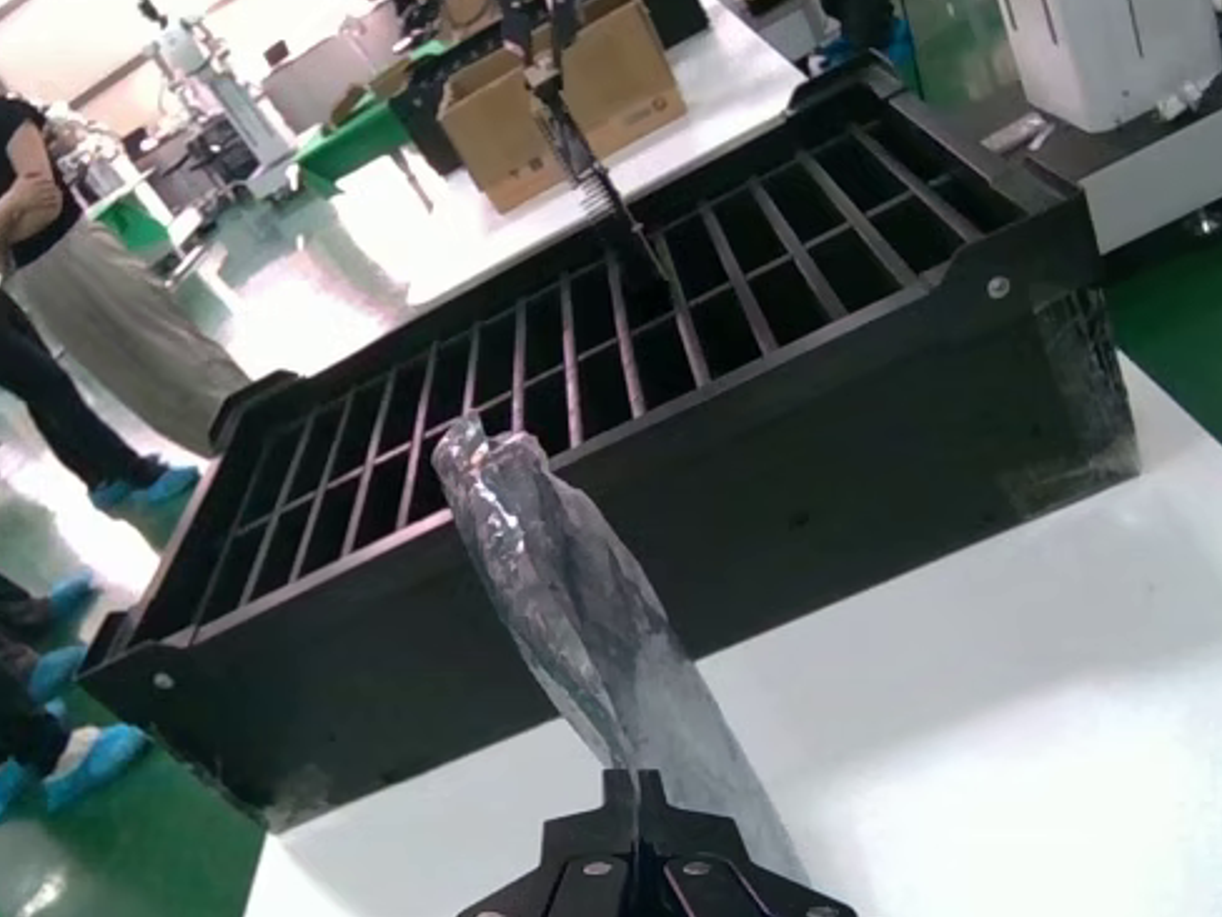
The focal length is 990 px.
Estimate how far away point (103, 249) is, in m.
2.68
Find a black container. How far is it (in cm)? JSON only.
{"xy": [872, 379], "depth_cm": 46.3}
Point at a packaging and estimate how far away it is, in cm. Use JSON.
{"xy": [622, 91], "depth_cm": 132.4}
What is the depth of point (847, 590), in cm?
53.0
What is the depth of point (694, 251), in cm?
70.4
